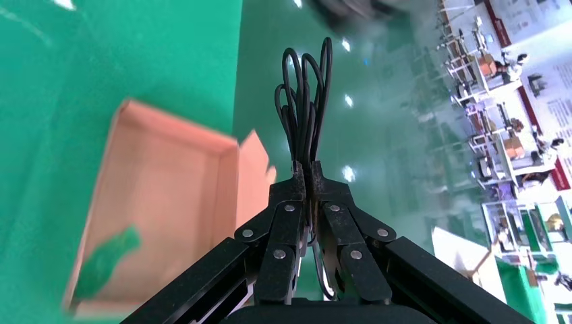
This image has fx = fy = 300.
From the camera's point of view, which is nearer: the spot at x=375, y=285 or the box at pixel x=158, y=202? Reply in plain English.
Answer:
That would be the spot at x=375, y=285.
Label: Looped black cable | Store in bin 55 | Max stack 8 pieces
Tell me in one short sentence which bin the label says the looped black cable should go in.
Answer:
It should go in bin 55.
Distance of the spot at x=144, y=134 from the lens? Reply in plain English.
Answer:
Approximately 38 centimeters.
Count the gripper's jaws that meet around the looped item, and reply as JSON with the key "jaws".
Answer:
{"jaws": 2}
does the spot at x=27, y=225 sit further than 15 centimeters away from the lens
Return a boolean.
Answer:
True
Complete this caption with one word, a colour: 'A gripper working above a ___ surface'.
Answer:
Green
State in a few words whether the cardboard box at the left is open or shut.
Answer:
Open
